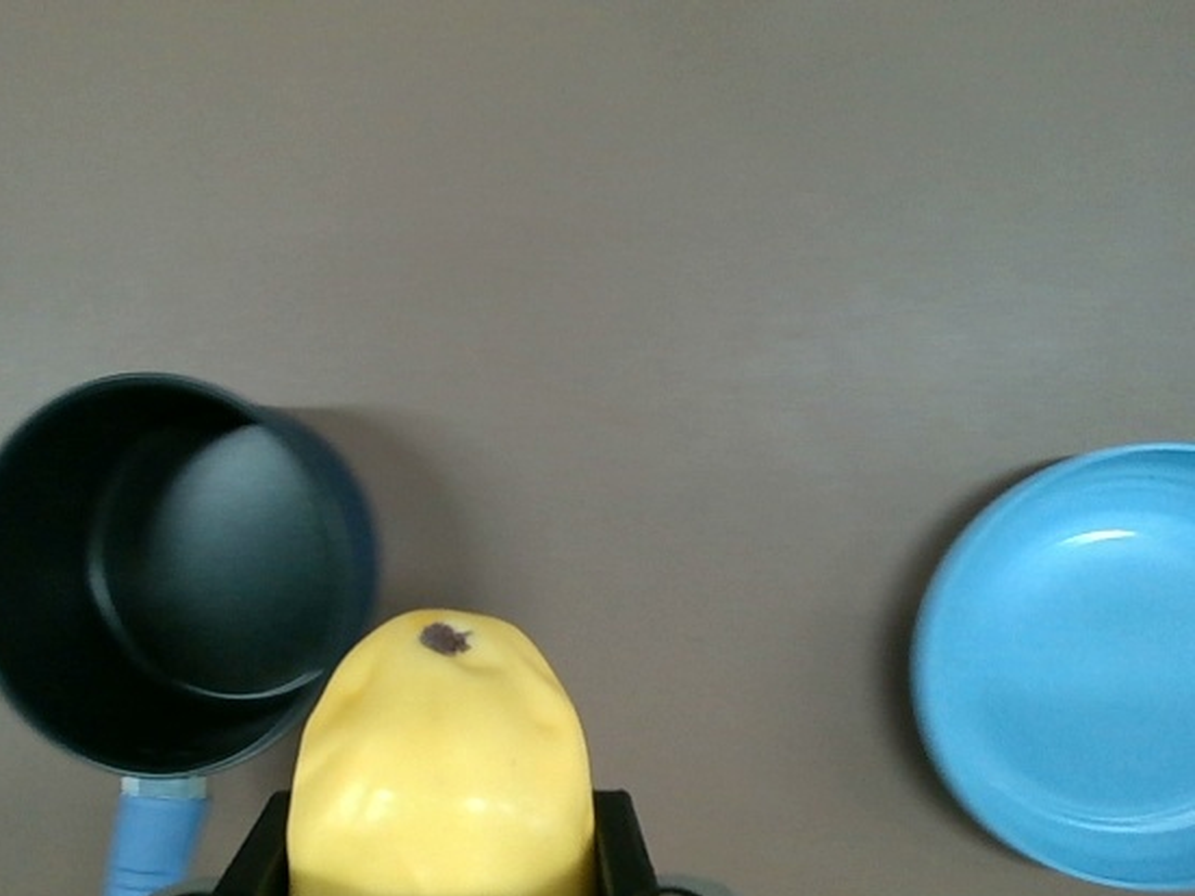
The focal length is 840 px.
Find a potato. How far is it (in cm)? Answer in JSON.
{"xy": [441, 825], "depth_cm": 11.7}
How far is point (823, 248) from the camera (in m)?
0.39
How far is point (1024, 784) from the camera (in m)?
0.39
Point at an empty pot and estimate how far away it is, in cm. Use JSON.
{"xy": [165, 571], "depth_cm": 42.9}
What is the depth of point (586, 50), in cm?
39.9
